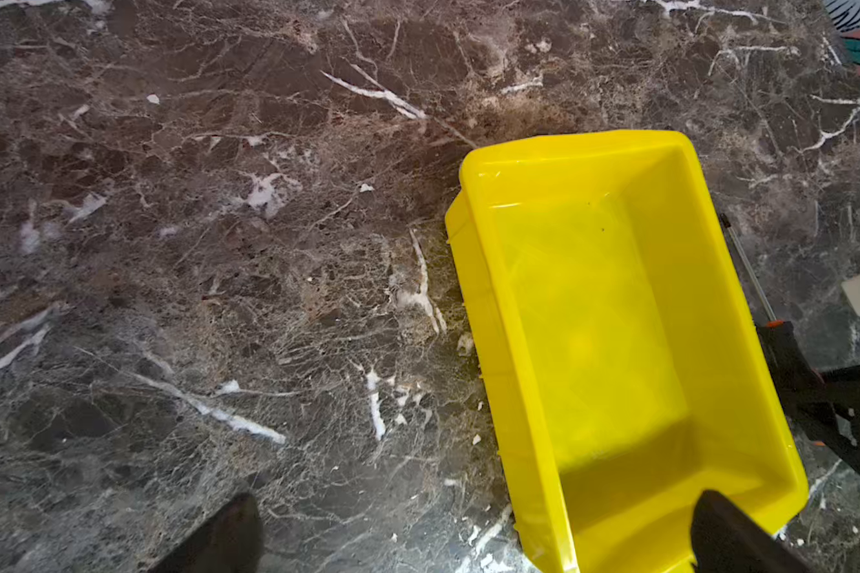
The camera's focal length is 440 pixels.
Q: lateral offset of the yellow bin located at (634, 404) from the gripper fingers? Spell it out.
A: Twelve centimetres right
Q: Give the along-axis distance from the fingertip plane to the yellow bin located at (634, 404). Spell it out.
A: Nineteen centimetres
